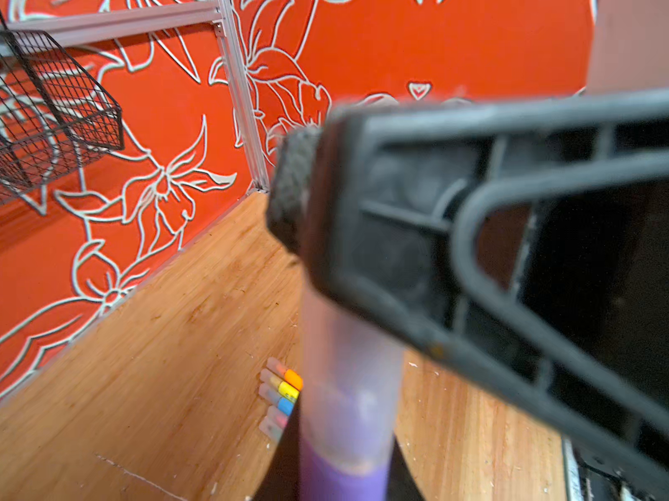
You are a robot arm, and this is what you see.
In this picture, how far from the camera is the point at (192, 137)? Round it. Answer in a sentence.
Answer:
The point at (192, 137) is at a depth of 62 cm.
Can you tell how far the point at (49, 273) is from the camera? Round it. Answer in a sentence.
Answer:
The camera is separated from the point at (49, 273) by 45 cm.
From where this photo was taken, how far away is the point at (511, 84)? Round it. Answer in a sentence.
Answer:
The camera is separated from the point at (511, 84) by 47 cm.
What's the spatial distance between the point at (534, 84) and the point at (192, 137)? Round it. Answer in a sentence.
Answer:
The point at (192, 137) lies at a distance from the point at (534, 84) of about 67 cm.
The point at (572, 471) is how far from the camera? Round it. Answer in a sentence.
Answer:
Seen from the camera, the point at (572, 471) lies at a depth of 33 cm.
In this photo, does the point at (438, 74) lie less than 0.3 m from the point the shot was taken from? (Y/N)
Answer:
N
